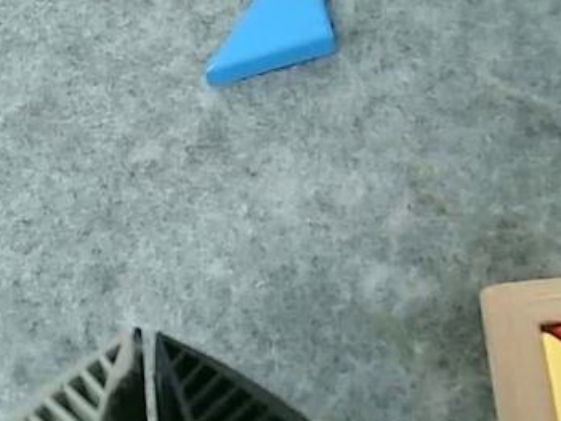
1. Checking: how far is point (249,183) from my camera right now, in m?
0.177 meters
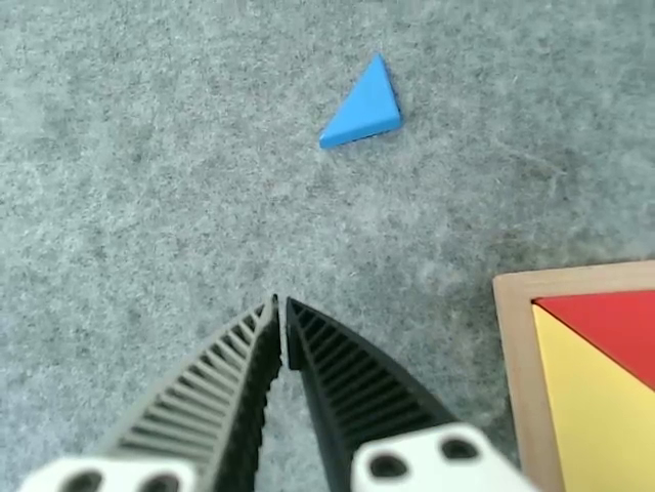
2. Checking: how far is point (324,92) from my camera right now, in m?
0.193 meters
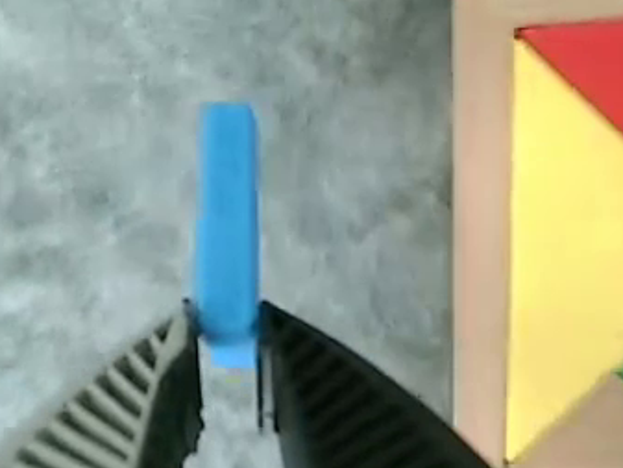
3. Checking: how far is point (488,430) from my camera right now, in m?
0.194 meters
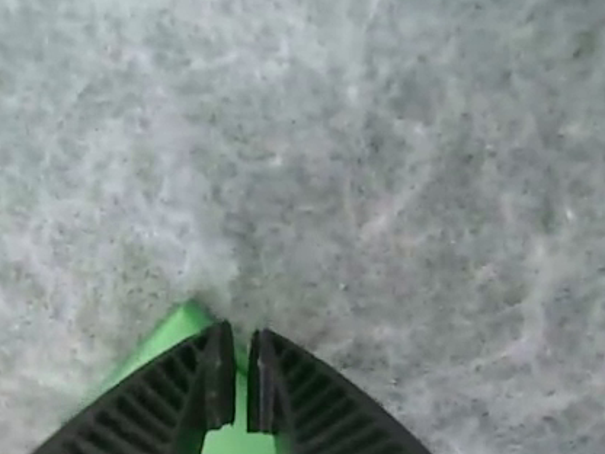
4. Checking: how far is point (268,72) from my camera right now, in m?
0.119 meters
